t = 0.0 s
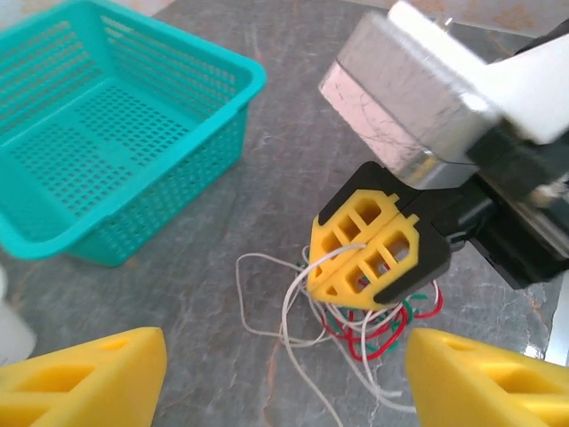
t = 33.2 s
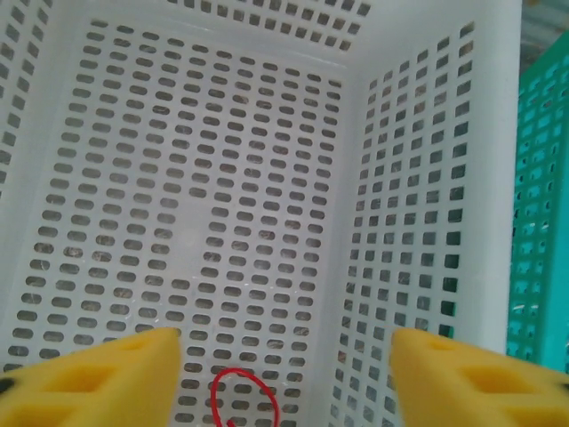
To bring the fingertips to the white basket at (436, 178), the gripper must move 7.3 cm right, 1.4 cm up and 9.2 cm forward.
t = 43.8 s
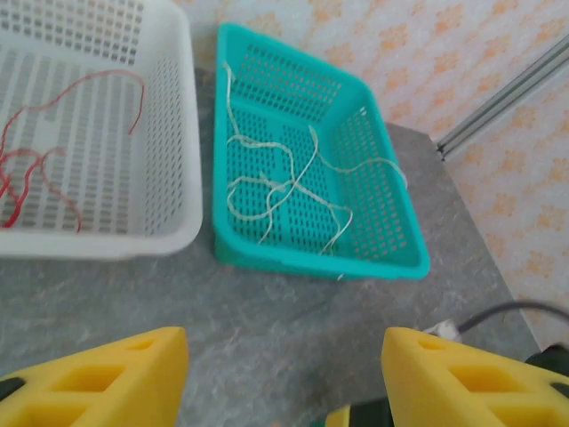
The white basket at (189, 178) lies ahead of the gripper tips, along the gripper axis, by 21.8 cm.
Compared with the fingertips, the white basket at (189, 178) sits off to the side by 8.4 cm left.
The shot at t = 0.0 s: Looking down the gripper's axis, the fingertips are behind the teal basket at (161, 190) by 22.0 cm.
